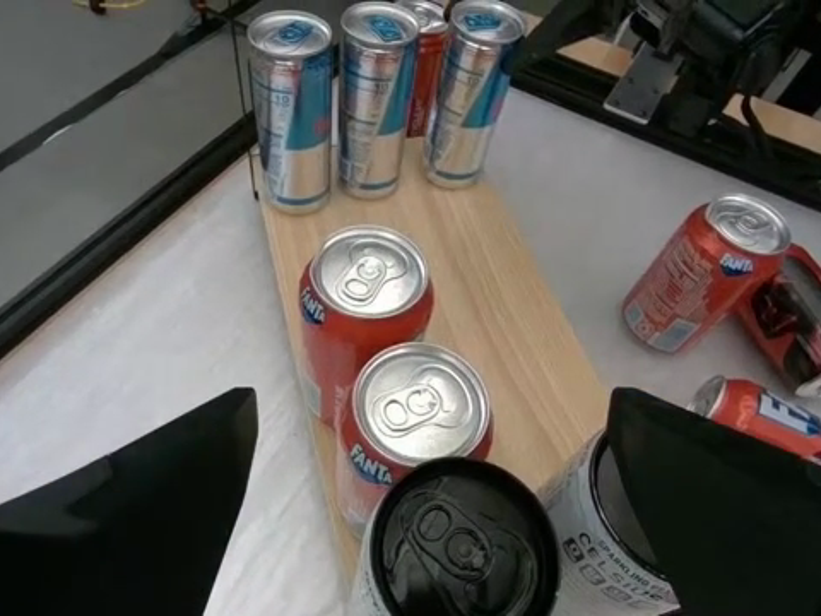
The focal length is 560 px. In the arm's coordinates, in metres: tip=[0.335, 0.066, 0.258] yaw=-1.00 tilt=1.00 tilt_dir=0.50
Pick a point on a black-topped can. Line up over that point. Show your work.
Black-topped can: pixel (459, 558)
Spot straight below the gripper: (390, 512)
Gap right in the image ≈ 0.019 m
Gap up in the image ≈ -0.012 m
Image right, in the arm's axes = (cos(yaw), sin(yaw)) = (cos(-1.00), sin(-1.00)) = (0.540, -0.841)
Image up, in the arm's axes = (-sin(yaw), cos(yaw)) = (0.841, 0.540)
Move = gap right × image right + gap up × image up = 0.019 × (0.540, -0.841) + (-0.012) × (0.841, 0.540) = (0.000, -0.022) m
Target = tip + move = (0.335, 0.066) + (0.000, -0.022) = (0.335, 0.044) m
Distance to move = √(0.000² + (-0.022)²) = 0.022 m
Lined up to begin with (within 0.02 m)? 0.022 ≥ 0.02, so no
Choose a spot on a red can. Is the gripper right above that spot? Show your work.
Red can: pixel (366, 288)
Spot straight below the gripper: (390, 512)
Gap right in the image ≈ -0.006 m
Gap up in the image ≈ 0.107 m
Image right, in the arm's axes = (cos(yaw), sin(yaw)) = (cos(-1.00), sin(-1.00)) = (0.540, -0.841)
Image up, in the arm's axes = (-sin(yaw), cos(yaw)) = (0.841, 0.540)
Move = gap right × image right + gap up × image up = -0.006 × (0.540, -0.841) + 0.107 × (0.841, 0.540) = (0.087, 0.063) m
Target = tip + move = (0.335, 0.066) + (0.087, 0.063) = (0.422, 0.129) m
Distance to move = √(0.087² + 0.063²) = 0.107 m
Lined up (within 0.02 m)? 0.107 ≥ 0.02, so no
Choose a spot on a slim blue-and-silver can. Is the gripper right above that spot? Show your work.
Slim blue-and-silver can: pixel (291, 60)
Spot straight below the gripper: (390, 512)
Gap right in the image ≈ -0.055 m
Gap up in the image ≈ 0.270 m
Image right, in the arm's axes = (cos(yaw), sin(yaw)) = (cos(-1.00), sin(-1.00)) = (0.540, -0.841)
Image up, in the arm's axes = (-sin(yaw), cos(yaw)) = (0.841, 0.540)
Move = gap right × image right + gap up × image up = -0.055 × (0.540, -0.841) + 0.270 × (0.841, 0.540) = (0.197, 0.192) m
Target = tip + move = (0.335, 0.066) + (0.197, 0.192) = (0.532, 0.258) m
Distance to move = √(0.197² + 0.192²) = 0.275 m
Lined up (within 0.02 m)? 0.275 ≥ 0.02, so no
